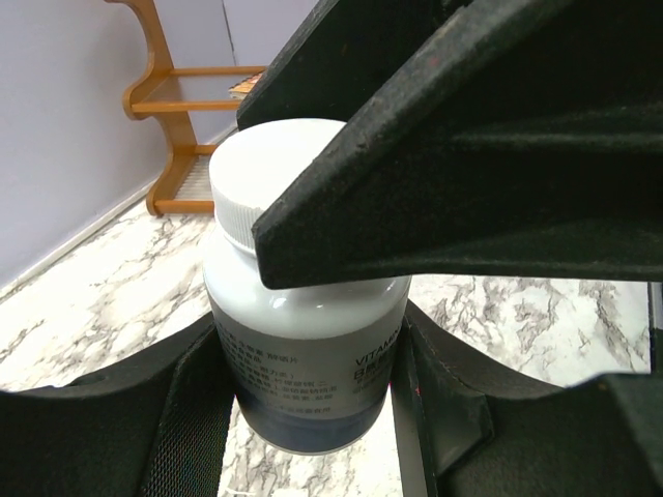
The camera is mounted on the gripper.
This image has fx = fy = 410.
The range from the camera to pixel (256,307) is nine centimetres.
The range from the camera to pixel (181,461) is eight centimetres.
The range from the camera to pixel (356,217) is six centimetres.
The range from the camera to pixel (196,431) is nine centimetres.
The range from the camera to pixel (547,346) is forty-two centimetres.
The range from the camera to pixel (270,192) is seven centimetres.
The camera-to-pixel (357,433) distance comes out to twelve centimetres.
